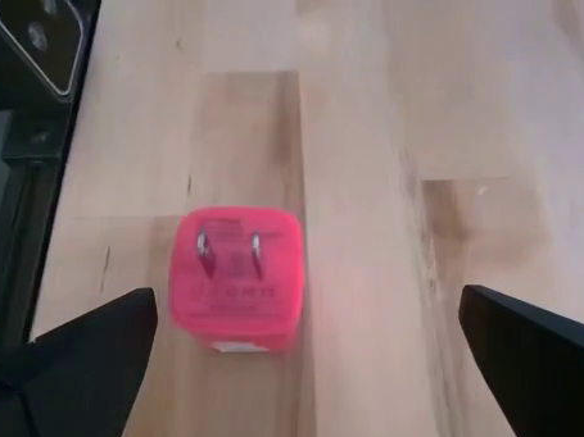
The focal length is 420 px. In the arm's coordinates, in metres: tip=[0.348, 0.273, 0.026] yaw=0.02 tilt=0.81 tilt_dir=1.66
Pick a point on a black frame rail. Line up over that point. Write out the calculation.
Black frame rail: pixel (21, 256)
Going straight down, the gripper lands at: (317, 328)
Gap right in the picture ≈ -0.107 m
Gap up in the picture ≈ 0.025 m
Picture right, in the arm's axes = (cos(yaw), sin(yaw)) = (cos(0.02), sin(0.02)) = (1.000, 0.020)
Picture up, in the arm's axes = (-sin(yaw), cos(yaw)) = (-0.020, 1.000)
Move = gap right · picture right + gap up · picture up = -0.107 · (1.000, 0.020) + 0.025 · (-0.020, 1.000) = (-0.107, 0.023) m
New position = tip + move = (0.348, 0.273) + (-0.107, 0.023) = (0.241, 0.296) m
Length of the move = √((-0.107)² + 0.023²) = 0.109 m
Already lined up (within 0.02 m)? 0.109 ≥ 0.02, so no
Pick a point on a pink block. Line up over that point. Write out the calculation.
Pink block: pixel (238, 278)
Going straight down, the gripper lands at: (317, 328)
Gap right in the picture ≈ -0.020 m
Gap up in the picture ≈ 0.003 m
Picture right, in the arm's axes = (cos(yaw), sin(yaw)) = (cos(0.02), sin(0.02)) = (1.000, 0.020)
Picture up, in the arm's axes = (-sin(yaw), cos(yaw)) = (-0.020, 1.000)
Move = gap right · picture right + gap up · picture up = -0.020 · (1.000, 0.020) + 0.003 · (-0.020, 1.000) = (-0.020, 0.003) m
New position = tip + move = (0.348, 0.273) + (-0.020, 0.003) = (0.328, 0.276) m
Length of the move = √((-0.020)² + 0.003²) = 0.02022 m
Already lined up (within 0.02 m)? 0.02022 ≥ 0.02, so no
